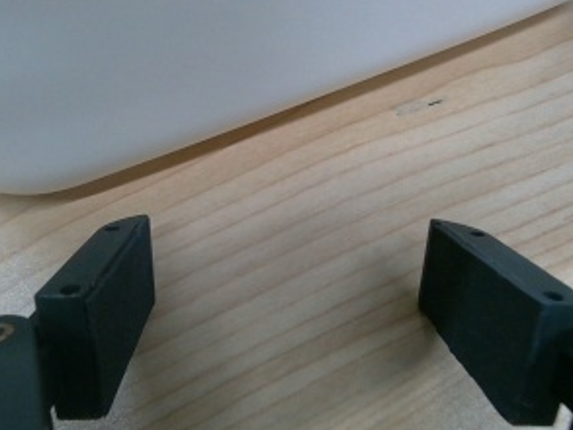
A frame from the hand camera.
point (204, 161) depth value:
13 centimetres.
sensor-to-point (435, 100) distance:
15 centimetres.
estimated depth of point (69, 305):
6 centimetres.
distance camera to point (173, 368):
10 centimetres.
